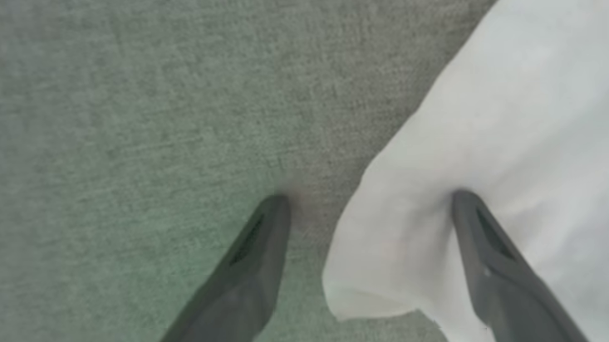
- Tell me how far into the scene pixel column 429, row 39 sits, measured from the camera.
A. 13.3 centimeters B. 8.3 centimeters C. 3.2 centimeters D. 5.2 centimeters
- B
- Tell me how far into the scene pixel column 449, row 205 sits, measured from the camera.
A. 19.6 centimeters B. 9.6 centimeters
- B
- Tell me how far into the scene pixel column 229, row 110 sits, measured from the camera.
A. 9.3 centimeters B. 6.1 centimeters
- A
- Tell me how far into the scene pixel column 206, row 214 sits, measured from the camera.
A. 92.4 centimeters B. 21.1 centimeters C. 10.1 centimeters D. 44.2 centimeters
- C
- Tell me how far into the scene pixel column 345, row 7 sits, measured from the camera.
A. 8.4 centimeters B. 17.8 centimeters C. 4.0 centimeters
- A
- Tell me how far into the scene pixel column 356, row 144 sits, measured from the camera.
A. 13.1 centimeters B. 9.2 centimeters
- B
